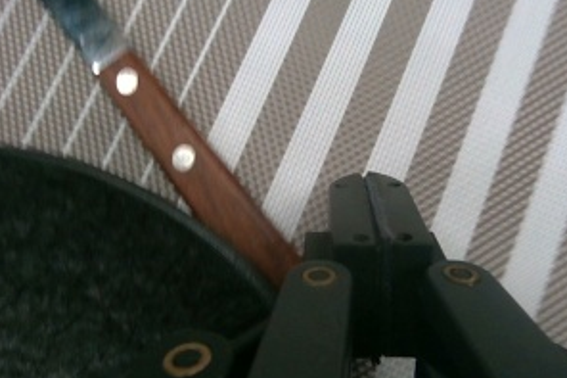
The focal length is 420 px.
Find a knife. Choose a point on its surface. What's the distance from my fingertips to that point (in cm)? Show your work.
Where the fingertips would meet: pixel (357, 208), depth ≈ 11.2 cm
Knife: pixel (219, 202), depth ≈ 10.8 cm
Forward = object depth - fingertip depth = 10.8 - 11.2 = -0.4 cm
Right of the fingertips ≈ -3.6 cm
Down from the fingertips ≈ -0.2 cm
Total distance = √(forward² + right² + down²) = √((-0.4)² + (-3.6)² + (-0.2)²) = 3.6 cm
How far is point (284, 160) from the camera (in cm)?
11.8
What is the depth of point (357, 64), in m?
0.121
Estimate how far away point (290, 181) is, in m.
0.117
